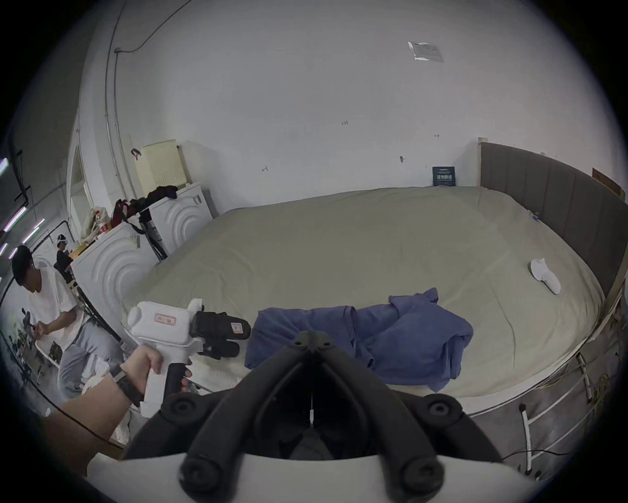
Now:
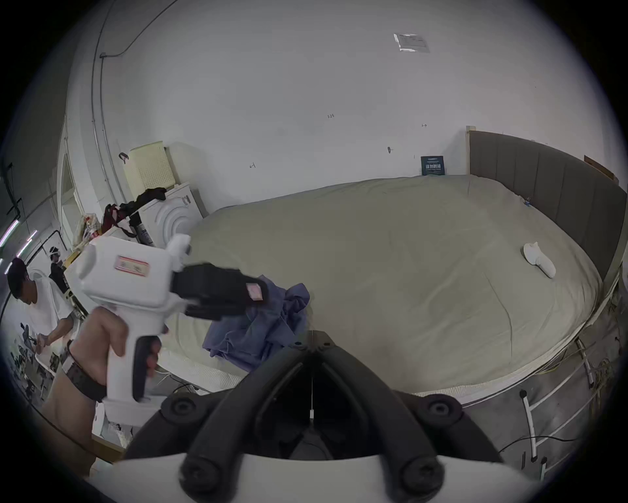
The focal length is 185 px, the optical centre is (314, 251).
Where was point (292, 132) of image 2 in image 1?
[306, 137]
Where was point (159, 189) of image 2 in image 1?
[170, 187]
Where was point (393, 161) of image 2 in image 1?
[405, 170]
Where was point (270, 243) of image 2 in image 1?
[280, 247]
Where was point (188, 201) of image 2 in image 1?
[199, 201]
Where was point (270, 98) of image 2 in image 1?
[285, 102]
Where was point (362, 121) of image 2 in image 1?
[375, 129]
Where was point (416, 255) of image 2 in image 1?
[426, 267]
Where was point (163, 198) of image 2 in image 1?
[174, 197]
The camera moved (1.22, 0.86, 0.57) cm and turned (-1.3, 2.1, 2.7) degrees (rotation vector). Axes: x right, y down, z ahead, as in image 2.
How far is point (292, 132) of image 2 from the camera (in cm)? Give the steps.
Match in image 1: (306, 137)
Lens distortion: too large to triangulate
Depth: about 110.3 cm
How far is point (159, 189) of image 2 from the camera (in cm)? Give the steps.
Match in image 1: (170, 187)
Lens distortion: too large to triangulate
Depth: about 103.4 cm
